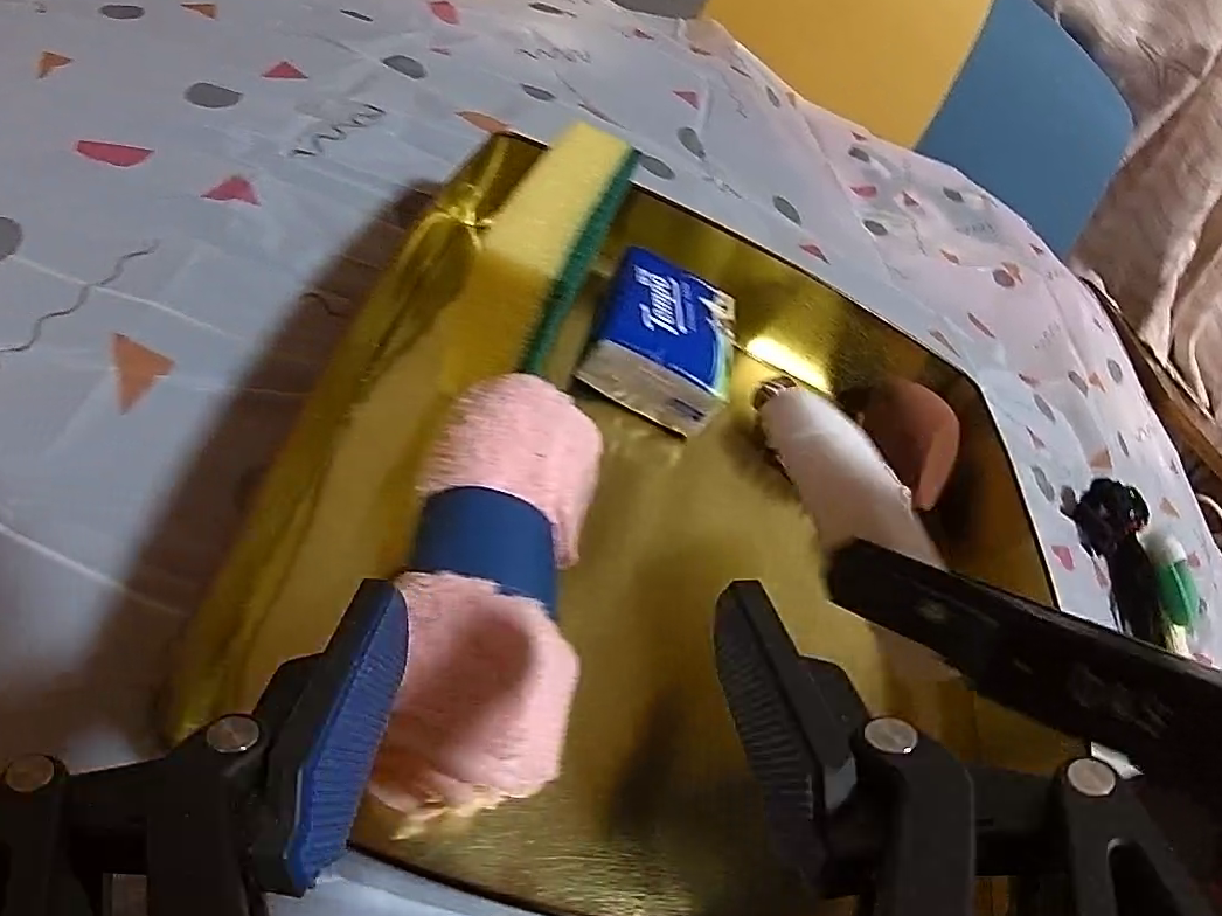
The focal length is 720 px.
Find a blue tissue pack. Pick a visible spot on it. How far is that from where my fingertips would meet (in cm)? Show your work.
Where the fingertips would meet: pixel (558, 591), depth ≈ 13.1 cm
Blue tissue pack: pixel (662, 344), depth ≈ 25.7 cm
Forward = object depth − fingertip depth = 25.7 − 13.1 = 12.6 cm
Right of the fingertips ≈ 3.8 cm
Down from the fingertips ≈ -5.6 cm
Straight-line distance = √(forward² + right² + down²) = √(12.6² + 3.8² + (-5.6)²) = 14.3 cm
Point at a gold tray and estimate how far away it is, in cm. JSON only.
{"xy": [648, 830], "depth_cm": 17.0}
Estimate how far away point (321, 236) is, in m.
0.275
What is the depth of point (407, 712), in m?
0.134
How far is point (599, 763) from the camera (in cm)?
17.9
